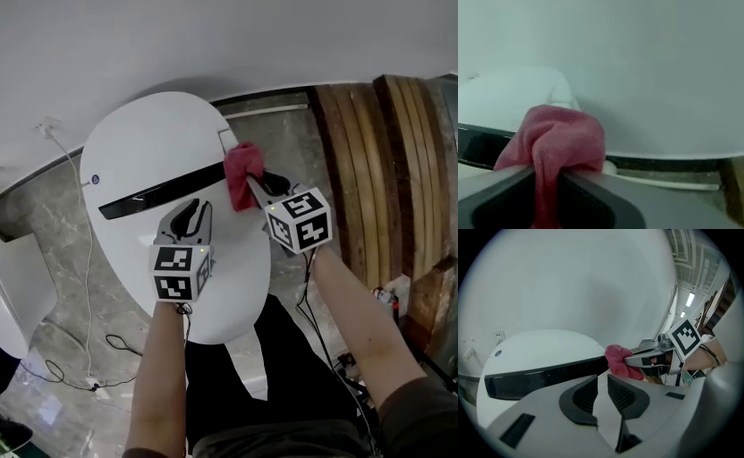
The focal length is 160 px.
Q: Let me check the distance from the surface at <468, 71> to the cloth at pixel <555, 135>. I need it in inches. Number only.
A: 23.7
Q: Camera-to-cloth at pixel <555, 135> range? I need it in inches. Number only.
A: 4.0
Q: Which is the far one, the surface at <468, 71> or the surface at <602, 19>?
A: surface at <468, 71>
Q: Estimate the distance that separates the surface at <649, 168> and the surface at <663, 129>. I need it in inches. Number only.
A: 7.6
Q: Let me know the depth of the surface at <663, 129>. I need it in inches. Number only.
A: 19.3
